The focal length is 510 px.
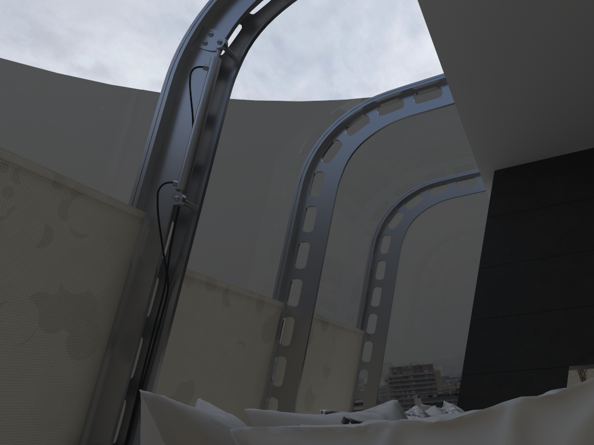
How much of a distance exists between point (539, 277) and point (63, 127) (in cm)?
372

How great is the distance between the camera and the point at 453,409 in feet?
9.09

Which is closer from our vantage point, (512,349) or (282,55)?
(282,55)

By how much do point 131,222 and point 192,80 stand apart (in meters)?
0.84

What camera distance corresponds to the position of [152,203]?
2.62 m

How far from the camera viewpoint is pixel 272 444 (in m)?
0.72

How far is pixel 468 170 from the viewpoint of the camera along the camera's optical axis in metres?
5.45

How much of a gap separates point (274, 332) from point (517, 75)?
7.98 ft

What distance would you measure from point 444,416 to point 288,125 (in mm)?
3265

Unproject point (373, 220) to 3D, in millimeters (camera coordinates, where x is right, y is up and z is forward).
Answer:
(830, 22, 5599)

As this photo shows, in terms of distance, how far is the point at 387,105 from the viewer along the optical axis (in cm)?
419

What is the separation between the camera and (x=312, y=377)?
447cm

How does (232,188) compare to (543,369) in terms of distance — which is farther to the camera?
(543,369)

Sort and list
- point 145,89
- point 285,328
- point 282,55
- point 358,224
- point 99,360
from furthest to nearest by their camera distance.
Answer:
point 358,224, point 285,328, point 282,55, point 145,89, point 99,360

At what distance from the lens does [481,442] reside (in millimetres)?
624

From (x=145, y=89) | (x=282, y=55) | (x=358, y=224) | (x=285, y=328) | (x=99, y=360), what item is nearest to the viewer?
(x=99, y=360)

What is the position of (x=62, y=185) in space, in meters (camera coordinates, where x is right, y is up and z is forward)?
(-0.99, 0.16, 2.17)

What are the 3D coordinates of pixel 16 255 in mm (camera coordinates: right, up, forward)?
(-1098, -131, 2013)

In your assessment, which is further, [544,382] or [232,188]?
[544,382]

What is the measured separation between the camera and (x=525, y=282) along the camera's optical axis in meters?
4.27

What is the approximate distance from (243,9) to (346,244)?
111 inches

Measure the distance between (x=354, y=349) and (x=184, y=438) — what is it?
460 centimetres

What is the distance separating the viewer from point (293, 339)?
12.6 ft
